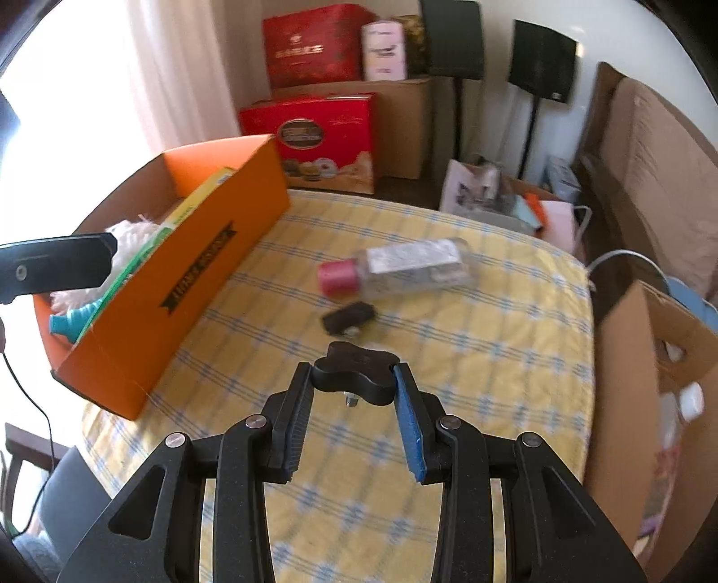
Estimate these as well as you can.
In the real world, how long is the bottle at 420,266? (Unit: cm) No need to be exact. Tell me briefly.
From one end to the other, the bottle at 420,266 is roughly 12 centimetres.
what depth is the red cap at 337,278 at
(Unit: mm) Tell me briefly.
The camera is separated from the red cap at 337,278 by 210 millimetres.
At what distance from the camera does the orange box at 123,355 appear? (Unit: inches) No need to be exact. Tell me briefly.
The distance from the camera to the orange box at 123,355 is 6 inches.
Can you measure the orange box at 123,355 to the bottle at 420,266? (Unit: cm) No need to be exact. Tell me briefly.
From the orange box at 123,355 to the bottle at 420,266 it is 23 centimetres.
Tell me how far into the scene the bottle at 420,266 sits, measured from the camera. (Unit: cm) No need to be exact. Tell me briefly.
The z-distance from the camera to the bottle at 420,266 is 20 centimetres.
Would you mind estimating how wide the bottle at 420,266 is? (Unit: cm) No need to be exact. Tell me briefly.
The bottle at 420,266 measures 4 centimetres across.
